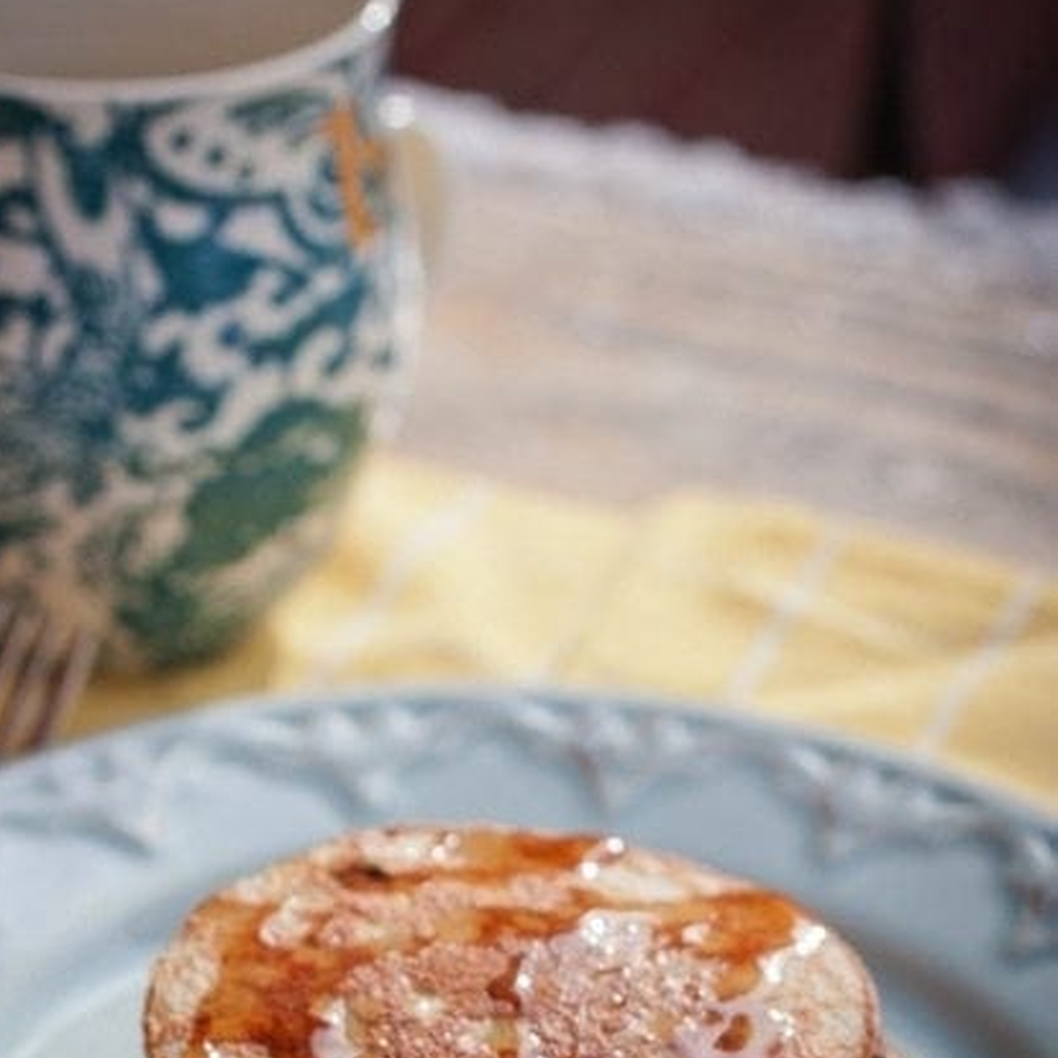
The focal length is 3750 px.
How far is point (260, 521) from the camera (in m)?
0.683
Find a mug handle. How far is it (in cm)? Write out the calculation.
Position in the image: (416, 175)
Opposite edges: (395, 88), (434, 275)
Size in pixels = √((434 − 395)² + (275 − 88)²) = 191 px
Actual size ≈ 3.6 cm
Distance = focal length × actual size ÷ size in pixels = 3750 × 3.6 ÷ 191 = 70.7 cm
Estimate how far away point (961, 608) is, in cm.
70.5
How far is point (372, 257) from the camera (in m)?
0.673
